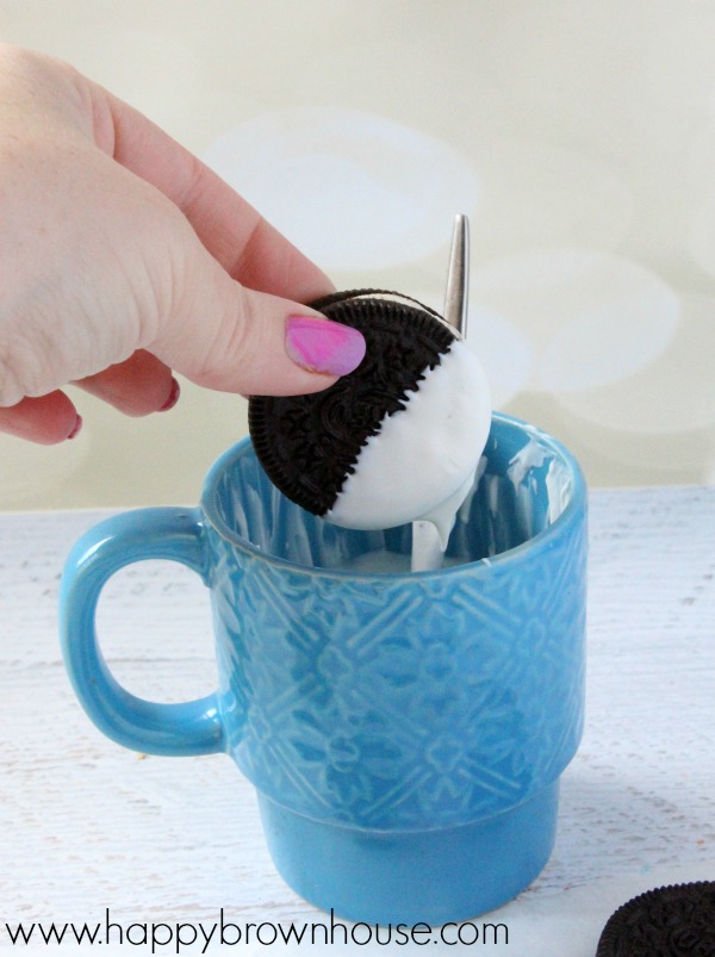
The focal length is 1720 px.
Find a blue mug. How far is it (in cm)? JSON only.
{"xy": [372, 676], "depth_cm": 31.7}
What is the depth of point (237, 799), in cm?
39.1
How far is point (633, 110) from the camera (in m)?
0.490
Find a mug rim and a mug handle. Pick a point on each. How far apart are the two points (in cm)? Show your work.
Mug rim: pixel (468, 566), depth ~ 31.3 cm
Mug handle: pixel (84, 641), depth ~ 34.0 cm
Gap in the image plane ~ 7.6 cm
Depth gap = 34.0 - 31.3 = 2.7 cm
Straight-line distance = sqrt(gap in the image plane**2 + depth gap**2) = sqrt(7.6**2 + 2.7**2) = 8.1 cm
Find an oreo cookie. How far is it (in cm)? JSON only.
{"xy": [353, 399], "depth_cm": 33.6}
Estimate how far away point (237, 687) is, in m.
0.337
